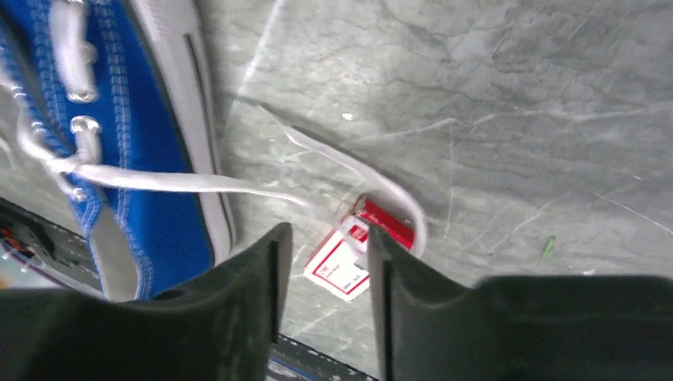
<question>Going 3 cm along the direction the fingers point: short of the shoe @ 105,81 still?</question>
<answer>Yes.</answer>
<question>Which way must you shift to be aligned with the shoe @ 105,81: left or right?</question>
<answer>Left.</answer>
